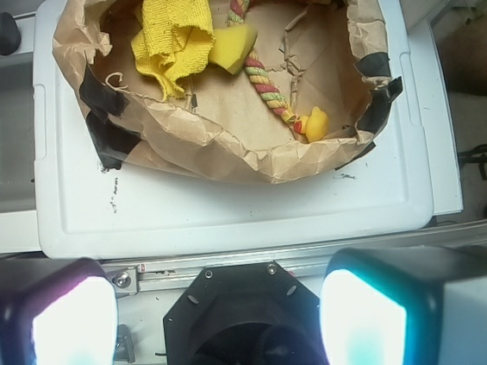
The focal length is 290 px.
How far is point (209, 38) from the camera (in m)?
0.256
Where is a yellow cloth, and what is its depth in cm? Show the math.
Position in the image: (175, 41)
Edges: (143, 28), (210, 48)
Apparent span = √((210 − 143)² + (48 − 28)²) = 70 px
Actual span ≈ 6.6 cm
Depth = focal length × actual span / apparent span = 290 × 6.6 / 70 = 27.3 cm
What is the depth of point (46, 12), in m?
0.321
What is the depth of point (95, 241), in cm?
29.4
